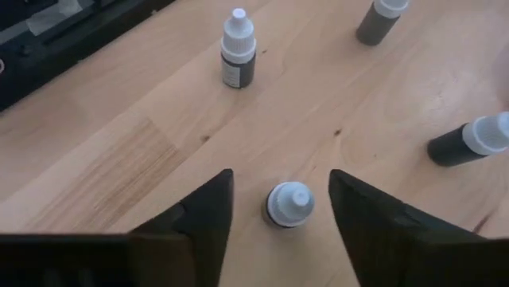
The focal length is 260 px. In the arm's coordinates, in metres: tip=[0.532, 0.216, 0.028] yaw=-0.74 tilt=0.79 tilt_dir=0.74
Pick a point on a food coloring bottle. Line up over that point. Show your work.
Food coloring bottle: pixel (289, 205)
Where the gripper would land: (278, 186)
Error right in the image ~ 0.002 m
Error up in the image ~ -0.009 m
Image right, in the arm's axes = (cos(yaw), sin(yaw)) = (cos(-0.74), sin(-0.74)) = (0.738, -0.674)
Image up, in the arm's axes = (-sin(yaw), cos(yaw)) = (0.674, 0.738)
Move = error right * image right + error up * image up = 0.002 * (0.738, -0.674) + (-0.009) * (0.674, 0.738) = (-0.005, -0.008) m
New position = tip + move = (0.532, 0.216) + (-0.005, -0.008) = (0.527, 0.208) m
Distance to move = sqrt((-0.005)**2 + (-0.008)**2) = 0.009 m
Lined up to begin with (within 0.02 m)? 0.009 < 0.02, so yes
